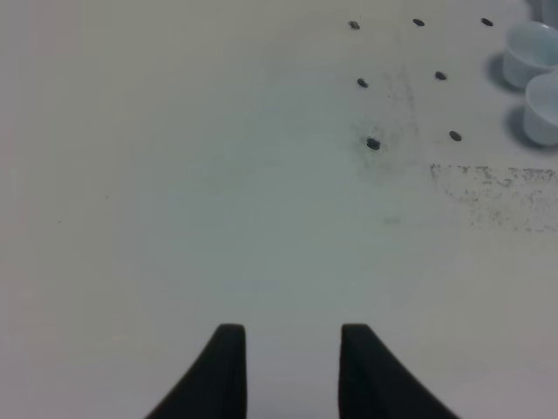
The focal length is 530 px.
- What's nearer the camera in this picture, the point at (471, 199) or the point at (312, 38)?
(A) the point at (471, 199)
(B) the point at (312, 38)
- A
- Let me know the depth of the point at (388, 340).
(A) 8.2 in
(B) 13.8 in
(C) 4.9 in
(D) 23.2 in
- B
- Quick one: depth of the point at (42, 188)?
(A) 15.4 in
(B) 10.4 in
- A
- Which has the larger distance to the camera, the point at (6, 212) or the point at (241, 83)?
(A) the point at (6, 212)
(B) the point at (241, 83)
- B
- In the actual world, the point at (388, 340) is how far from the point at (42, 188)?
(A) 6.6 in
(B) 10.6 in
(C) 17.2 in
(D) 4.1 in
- B
